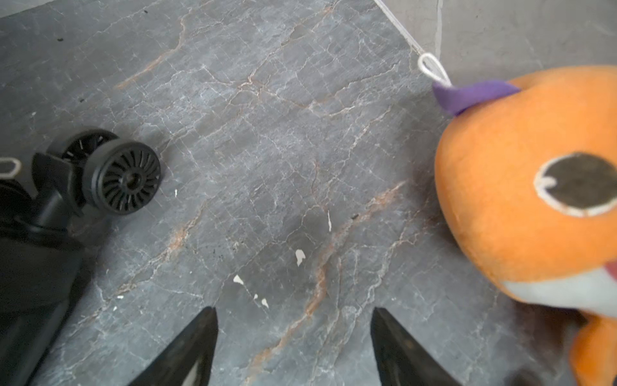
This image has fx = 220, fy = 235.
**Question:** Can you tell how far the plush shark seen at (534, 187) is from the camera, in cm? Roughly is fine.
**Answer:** It's 10 cm away.

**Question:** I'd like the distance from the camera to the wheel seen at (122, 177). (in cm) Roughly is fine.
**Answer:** The wheel seen at (122, 177) sits about 15 cm away.

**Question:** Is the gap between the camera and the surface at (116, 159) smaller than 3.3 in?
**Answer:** Nope.

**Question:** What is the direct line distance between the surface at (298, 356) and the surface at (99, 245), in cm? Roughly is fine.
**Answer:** Approximately 17 cm.

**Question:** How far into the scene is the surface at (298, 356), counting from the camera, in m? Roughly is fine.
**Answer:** Roughly 0.14 m.

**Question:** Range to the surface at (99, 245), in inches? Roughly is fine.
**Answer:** That's 7 in.

